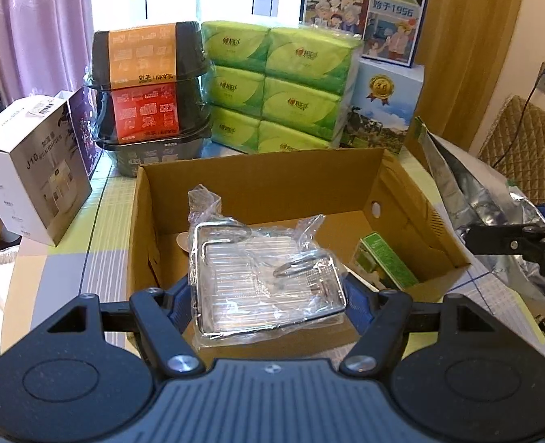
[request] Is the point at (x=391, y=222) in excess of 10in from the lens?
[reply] Yes.
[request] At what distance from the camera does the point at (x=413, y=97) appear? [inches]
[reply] The point at (x=413, y=97) sits about 18.2in away.
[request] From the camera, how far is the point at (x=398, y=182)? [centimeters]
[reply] It's 38.8cm away.
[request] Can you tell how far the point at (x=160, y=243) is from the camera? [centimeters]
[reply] That's 40.7cm.
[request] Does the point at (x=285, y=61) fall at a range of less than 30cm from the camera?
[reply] No.
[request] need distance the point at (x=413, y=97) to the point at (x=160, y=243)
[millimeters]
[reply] That's roughly 482mm.
